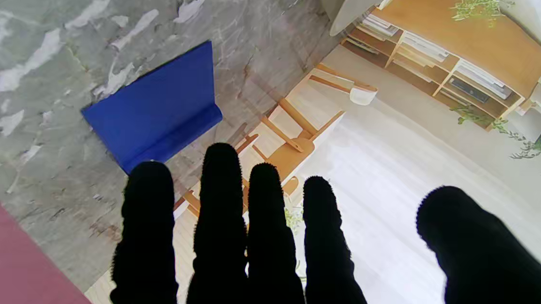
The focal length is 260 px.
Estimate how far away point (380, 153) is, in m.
0.490
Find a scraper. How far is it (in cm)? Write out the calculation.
Location: (159, 106)
Edge pixels: (105, 145), (213, 85)
Size in the image = sqrt((213 - 105)^2 + (145 - 85)^2) = 124 px
Actual size: about 11.1 cm
Distance = focal length * actual size / size in the image = 260 * 11.1 / 124 = 23.3 cm
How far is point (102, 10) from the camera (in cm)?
13.3
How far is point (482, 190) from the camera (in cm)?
44.5
